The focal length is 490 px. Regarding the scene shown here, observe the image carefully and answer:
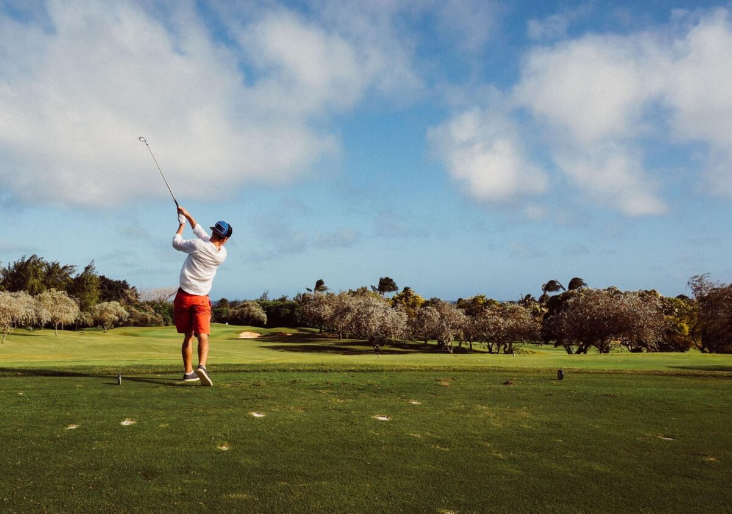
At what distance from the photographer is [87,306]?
235 feet

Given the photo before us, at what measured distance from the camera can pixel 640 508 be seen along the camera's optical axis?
4074 millimetres

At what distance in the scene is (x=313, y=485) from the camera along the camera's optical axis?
4.34m

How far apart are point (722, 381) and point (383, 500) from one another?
13696 millimetres

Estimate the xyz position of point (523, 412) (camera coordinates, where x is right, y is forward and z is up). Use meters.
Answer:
(2.54, 7.89, -2.52)

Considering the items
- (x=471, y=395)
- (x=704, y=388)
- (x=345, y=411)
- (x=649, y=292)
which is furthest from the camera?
(x=649, y=292)

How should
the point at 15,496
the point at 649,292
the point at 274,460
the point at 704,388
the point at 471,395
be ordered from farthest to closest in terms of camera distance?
the point at 649,292 > the point at 704,388 > the point at 471,395 > the point at 274,460 > the point at 15,496

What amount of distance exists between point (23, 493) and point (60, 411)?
3.38 metres

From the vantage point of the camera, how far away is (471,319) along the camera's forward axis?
5909 cm

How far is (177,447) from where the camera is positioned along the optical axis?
17.6 ft

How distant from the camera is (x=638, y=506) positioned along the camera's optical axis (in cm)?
412

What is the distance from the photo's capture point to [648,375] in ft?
51.7

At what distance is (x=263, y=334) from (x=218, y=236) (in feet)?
215

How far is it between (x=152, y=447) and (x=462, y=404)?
202 inches

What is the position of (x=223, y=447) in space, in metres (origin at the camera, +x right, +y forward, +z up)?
(-1.58, 5.41, -2.11)

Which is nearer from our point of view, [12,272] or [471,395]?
[471,395]

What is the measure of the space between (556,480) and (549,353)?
196 ft

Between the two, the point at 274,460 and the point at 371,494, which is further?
the point at 274,460

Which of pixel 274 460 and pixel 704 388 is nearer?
pixel 274 460

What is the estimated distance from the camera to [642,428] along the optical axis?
7004 millimetres

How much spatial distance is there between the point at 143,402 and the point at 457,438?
16.5 ft

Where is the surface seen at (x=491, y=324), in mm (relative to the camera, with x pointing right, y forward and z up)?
(13287, 51406, -7078)

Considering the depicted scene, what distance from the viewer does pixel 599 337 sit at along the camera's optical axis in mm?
46562
